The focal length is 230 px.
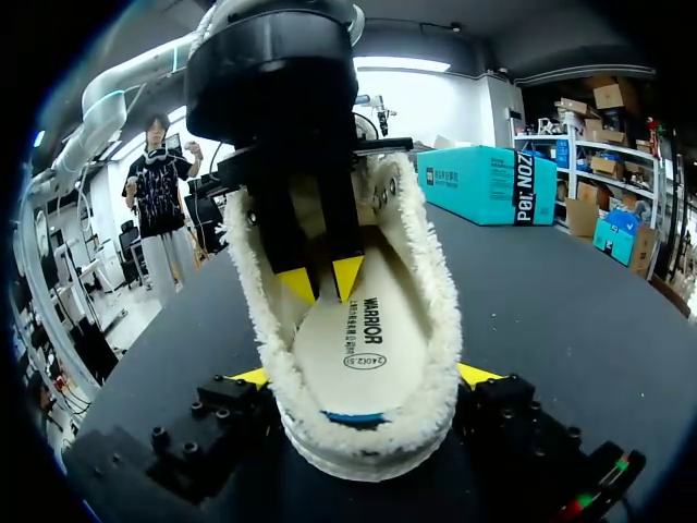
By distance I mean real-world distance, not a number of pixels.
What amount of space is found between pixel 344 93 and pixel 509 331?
16.6cm

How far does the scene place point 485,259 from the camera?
240mm

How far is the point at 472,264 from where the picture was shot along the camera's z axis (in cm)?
23.3

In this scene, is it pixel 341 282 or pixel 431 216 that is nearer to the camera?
pixel 341 282

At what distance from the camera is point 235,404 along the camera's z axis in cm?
6.0

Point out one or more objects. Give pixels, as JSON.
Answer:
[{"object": "insole", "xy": [365, 327]}]

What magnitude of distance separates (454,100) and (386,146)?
3761 millimetres

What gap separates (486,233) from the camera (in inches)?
12.95

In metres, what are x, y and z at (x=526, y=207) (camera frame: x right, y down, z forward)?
(0.323, -0.139, 0.353)

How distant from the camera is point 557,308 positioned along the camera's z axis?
0.142 m

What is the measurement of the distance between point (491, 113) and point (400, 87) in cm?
140.1

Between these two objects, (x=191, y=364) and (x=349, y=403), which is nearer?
(x=349, y=403)

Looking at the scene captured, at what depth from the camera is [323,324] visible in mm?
121

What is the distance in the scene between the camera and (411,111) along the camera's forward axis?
258.1 cm

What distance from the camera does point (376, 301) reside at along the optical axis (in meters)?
0.132

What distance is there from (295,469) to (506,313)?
0.170 meters

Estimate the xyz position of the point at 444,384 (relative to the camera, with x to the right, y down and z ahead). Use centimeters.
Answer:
(2.6, 3.4, 6.4)

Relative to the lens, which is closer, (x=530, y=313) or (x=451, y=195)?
(x=530, y=313)
